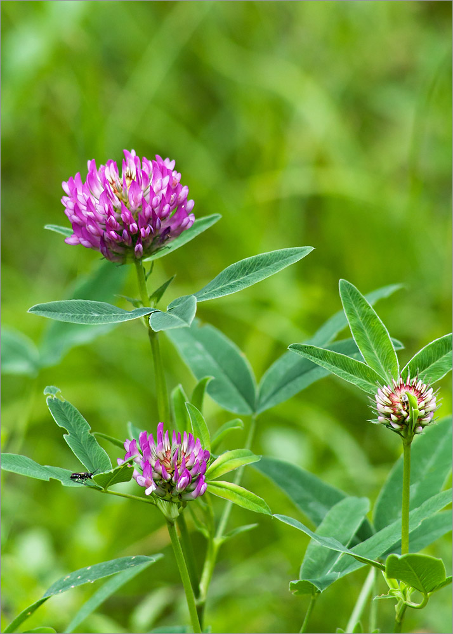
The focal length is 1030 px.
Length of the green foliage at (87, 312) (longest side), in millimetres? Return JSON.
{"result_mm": 30}
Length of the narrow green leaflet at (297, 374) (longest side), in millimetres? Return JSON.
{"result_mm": 45}
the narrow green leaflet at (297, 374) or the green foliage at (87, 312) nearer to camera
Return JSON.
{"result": "green foliage"}
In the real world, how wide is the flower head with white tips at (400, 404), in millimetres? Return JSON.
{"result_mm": 14}
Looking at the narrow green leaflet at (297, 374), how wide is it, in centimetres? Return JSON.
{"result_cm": 1.3}
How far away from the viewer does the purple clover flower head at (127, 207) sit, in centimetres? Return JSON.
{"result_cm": 27.0}
